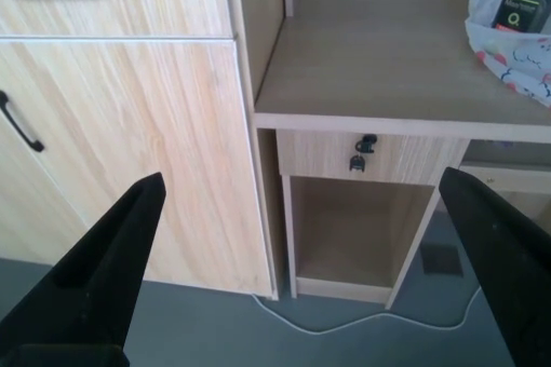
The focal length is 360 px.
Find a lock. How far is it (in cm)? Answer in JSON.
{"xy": [358, 163], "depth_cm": 53.5}
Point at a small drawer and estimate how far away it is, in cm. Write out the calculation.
Pixel: (408, 160)
Edges: (279, 153), (459, 162)
Size in the image = √((459 - 279)² + (162 - 153)²) = 180 px
Physical size ≈ 27.0 cm
Depth = focal length · physical size / size in the image = 360 · 27.0 / 180 = 54.0 cm
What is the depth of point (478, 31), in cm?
53.6
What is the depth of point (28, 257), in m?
1.003
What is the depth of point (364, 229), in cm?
99.3
